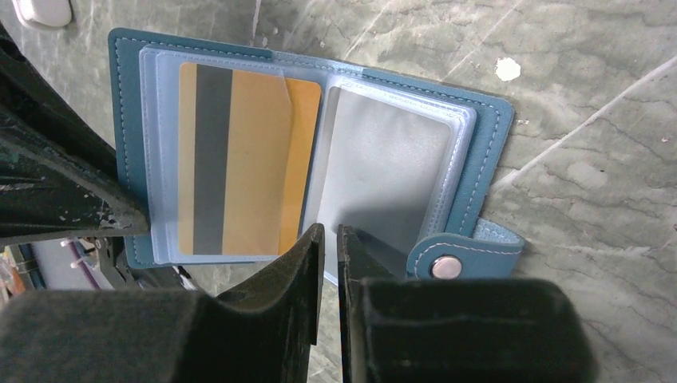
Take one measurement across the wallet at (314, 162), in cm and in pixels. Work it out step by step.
True size: about 14.0 cm
Edge pixels: (116, 147), (492, 176)
Apparent size = sqrt((492 - 116)^2 + (176 - 147)^2) = 377 px
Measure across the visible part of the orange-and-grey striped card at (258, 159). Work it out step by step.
True size: about 5.4 cm
Edge pixels: (179, 158), (309, 161)
Apparent size = sqrt((309 - 179)^2 + (161 - 158)^2) = 130 px
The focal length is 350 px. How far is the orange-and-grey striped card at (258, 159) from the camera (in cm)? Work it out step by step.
Distance from the camera = focal length * true size / apparent size = 350 * 5.4 / 130 = 14.5 cm
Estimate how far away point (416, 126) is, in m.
0.124
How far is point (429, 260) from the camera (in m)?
0.125
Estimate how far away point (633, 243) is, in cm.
10.0
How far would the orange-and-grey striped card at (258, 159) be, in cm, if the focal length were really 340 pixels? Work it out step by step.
Distance from the camera = focal length * true size / apparent size = 340 * 5.4 / 130 = 14.1 cm
